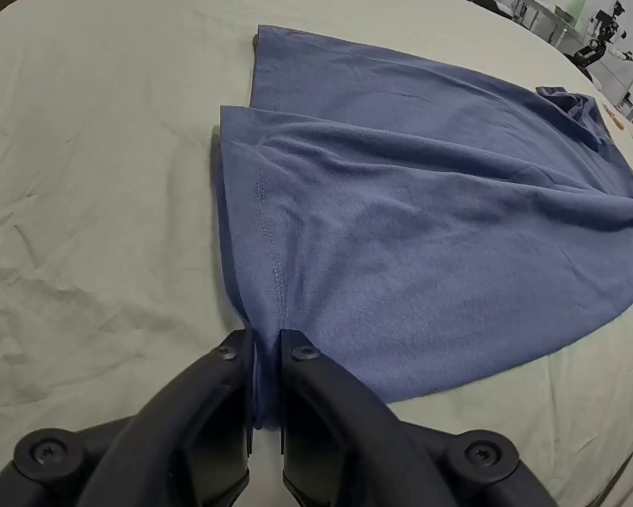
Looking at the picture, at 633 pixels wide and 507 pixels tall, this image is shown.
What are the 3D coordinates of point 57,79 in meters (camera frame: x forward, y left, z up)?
(0.169, 0.244, 0.158)

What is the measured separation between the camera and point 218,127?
17.9cm

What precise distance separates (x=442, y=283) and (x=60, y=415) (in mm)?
222

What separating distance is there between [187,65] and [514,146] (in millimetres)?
337

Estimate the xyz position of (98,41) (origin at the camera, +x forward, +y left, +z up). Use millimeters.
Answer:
(208, 242, 235)

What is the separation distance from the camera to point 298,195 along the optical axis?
17.4cm

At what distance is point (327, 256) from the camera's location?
6.47 inches

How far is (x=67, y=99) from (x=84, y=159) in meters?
0.09

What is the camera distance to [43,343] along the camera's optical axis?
0.10 metres

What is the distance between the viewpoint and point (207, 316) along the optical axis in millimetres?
130

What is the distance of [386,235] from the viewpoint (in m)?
0.18

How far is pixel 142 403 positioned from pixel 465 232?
221 mm

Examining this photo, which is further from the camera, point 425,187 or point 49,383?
point 425,187

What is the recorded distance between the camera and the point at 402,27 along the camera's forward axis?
356 mm

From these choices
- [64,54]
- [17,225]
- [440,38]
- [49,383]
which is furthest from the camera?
[440,38]

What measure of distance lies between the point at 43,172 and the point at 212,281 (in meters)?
0.14

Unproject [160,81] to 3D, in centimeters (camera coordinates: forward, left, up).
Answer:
(19.1, 12.8, 14.2)

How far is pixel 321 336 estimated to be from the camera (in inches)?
5.90

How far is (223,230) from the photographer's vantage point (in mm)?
151

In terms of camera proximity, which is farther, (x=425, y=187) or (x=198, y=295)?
(x=425, y=187)

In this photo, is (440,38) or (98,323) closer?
(98,323)

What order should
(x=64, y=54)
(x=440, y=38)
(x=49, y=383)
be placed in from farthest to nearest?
(x=440, y=38)
(x=64, y=54)
(x=49, y=383)

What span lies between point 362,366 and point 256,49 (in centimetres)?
26.7
